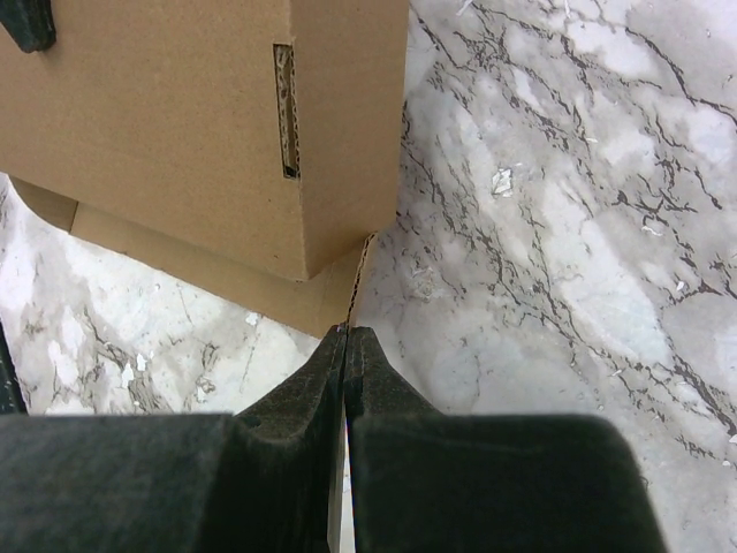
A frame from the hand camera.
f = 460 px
Prompt: The distance from the gripper fingertips to the box near (x=173, y=115) is what? Roughly is fine.
Response: approx. 8 centimeters

